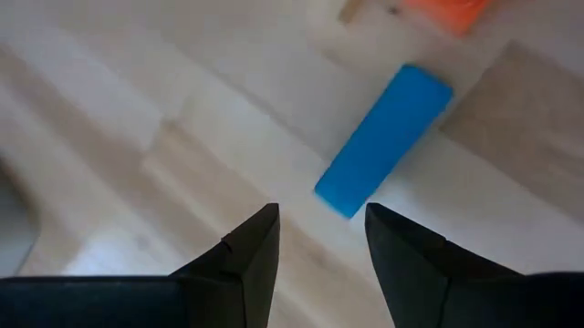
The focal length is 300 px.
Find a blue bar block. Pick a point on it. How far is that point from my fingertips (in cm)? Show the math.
Where the fingertips would meet: at (322, 218), depth ≈ 11.0 cm
Blue bar block: at (416, 96), depth ≈ 12.7 cm
Ahead = object depth - fingertip depth = 12.7 - 11.0 = 1.7 cm
Right of the fingertips ≈ 4.2 cm
Down from the fingertips ≈ -4.9 cm
Distance = sqrt(ahead^2 + right^2 + down^2) = sqrt(1.7^2 + 4.2^2 + (-4.9)^2) = 6.7 cm
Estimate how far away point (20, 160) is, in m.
0.275
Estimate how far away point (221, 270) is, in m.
0.060
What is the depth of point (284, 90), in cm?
16.5
